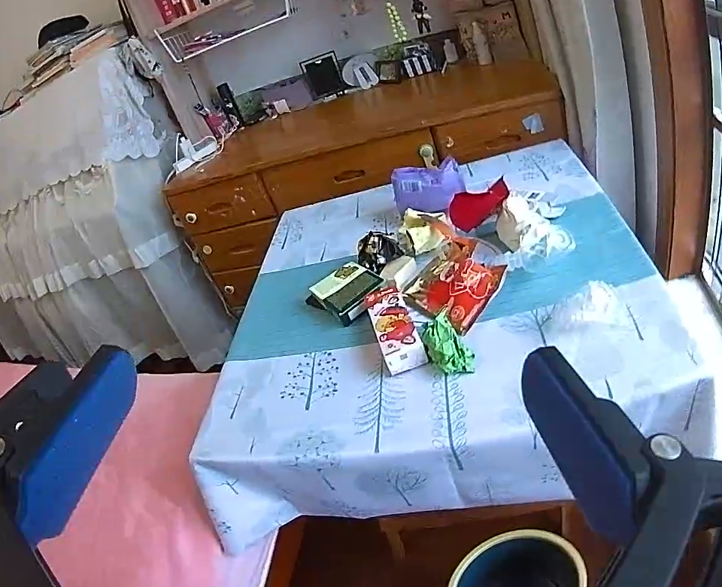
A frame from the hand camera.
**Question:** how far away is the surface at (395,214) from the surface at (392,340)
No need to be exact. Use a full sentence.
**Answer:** A string stretched from the surface at (392,340) to the surface at (395,214) would measure 43 cm.

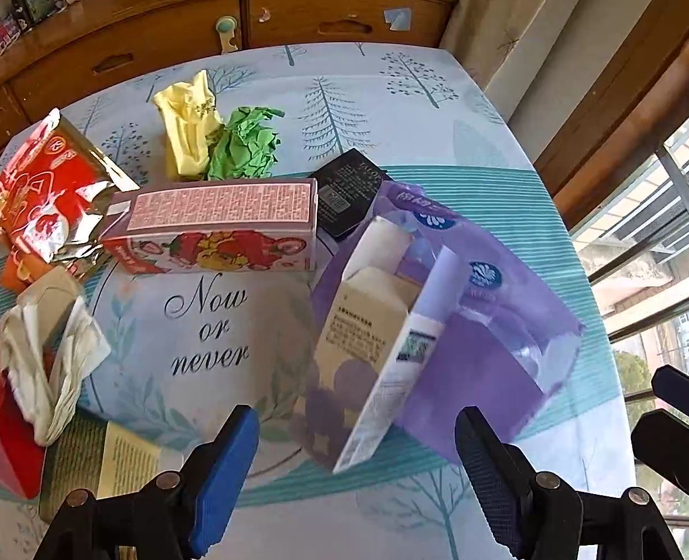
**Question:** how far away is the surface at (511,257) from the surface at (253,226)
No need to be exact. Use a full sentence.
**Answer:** A string stretched from the surface at (253,226) to the surface at (511,257) would measure 14 cm.

